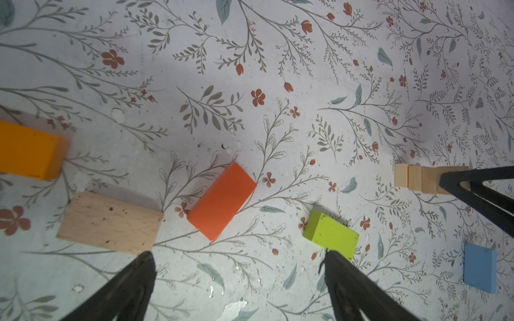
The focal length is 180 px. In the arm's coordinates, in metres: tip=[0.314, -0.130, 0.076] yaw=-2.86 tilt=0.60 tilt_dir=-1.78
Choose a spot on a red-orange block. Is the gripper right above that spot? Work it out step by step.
Red-orange block: pixel (222, 201)
Where the gripper would land: (218, 227)
Error right in the picture ≈ 0.003 m
Error up in the picture ≈ 0.020 m
Picture right, in the arm's axes = (cos(yaw), sin(yaw)) = (cos(-2.86), sin(-2.86)) = (-0.961, -0.278)
Picture up, in the arm's axes = (-sin(yaw), cos(yaw)) = (0.278, -0.961)
Move = error right × picture right + error up × picture up = 0.003 × (-0.961, -0.278) + 0.020 × (0.278, -0.961) = (0.003, -0.020) m
New position = tip + move = (0.314, -0.130) + (0.003, -0.020) = (0.317, -0.150) m
Length of the move = √(0.003² + (-0.020)²) = 0.02022 m
Lined up (within 0.02 m)? 0.02022 ≥ 0.02, so no
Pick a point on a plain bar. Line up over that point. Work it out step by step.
Plain bar: pixel (111, 222)
Where the gripper would land: (218, 227)
Error right in the picture ≈ -0.076 m
Error up in the picture ≈ 0.011 m
Picture right, in the arm's axes = (cos(yaw), sin(yaw)) = (cos(-2.86), sin(-2.86)) = (-0.961, -0.278)
Picture up, in the arm's axes = (-sin(yaw), cos(yaw)) = (0.278, -0.961)
Move = error right × picture right + error up × picture up = -0.076 × (-0.961, -0.278) + 0.011 × (0.278, -0.961) = (0.076, 0.011) m
New position = tip + move = (0.314, -0.130) + (0.076, 0.011) = (0.390, -0.119) m
Length of the move = √(0.076² + 0.011²) = 0.077 m
Lined up to begin with (within 0.02 m)? 0.077 ≥ 0.02, so no
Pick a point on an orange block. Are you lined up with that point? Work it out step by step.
Orange block: pixel (27, 151)
Where the gripper would land: (218, 227)
Error right in the picture ≈ -0.123 m
Error up in the picture ≈ 0.056 m
Picture right, in the arm's axes = (cos(yaw), sin(yaw)) = (cos(-2.86), sin(-2.86)) = (-0.961, -0.278)
Picture up, in the arm's axes = (-sin(yaw), cos(yaw)) = (0.278, -0.961)
Move = error right × picture right + error up × picture up = -0.123 × (-0.961, -0.278) + 0.056 × (0.278, -0.961) = (0.134, -0.020) m
New position = tip + move = (0.314, -0.130) + (0.134, -0.020) = (0.448, -0.150) m
Length of the move = √(0.134² + (-0.020)²) = 0.135 m
Lined up (within 0.02 m)? 0.135 ≥ 0.02, so no
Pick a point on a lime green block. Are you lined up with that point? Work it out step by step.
Lime green block: pixel (331, 234)
Where the gripper would land: (218, 227)
Error right in the picture ≈ 0.120 m
Error up in the picture ≈ -0.019 m
Picture right, in the arm's axes = (cos(yaw), sin(yaw)) = (cos(-2.86), sin(-2.86)) = (-0.961, -0.278)
Picture up, in the arm's axes = (-sin(yaw), cos(yaw)) = (0.278, -0.961)
Move = error right × picture right + error up × picture up = 0.120 × (-0.961, -0.278) + (-0.019) × (0.278, -0.961) = (-0.121, -0.015) m
New position = tip + move = (0.314, -0.130) + (-0.121, -0.015) = (0.193, -0.145) m
Length of the move = √((-0.121)² + (-0.015)²) = 0.122 m
Lined up (within 0.02 m)? 0.122 ≥ 0.02, so no
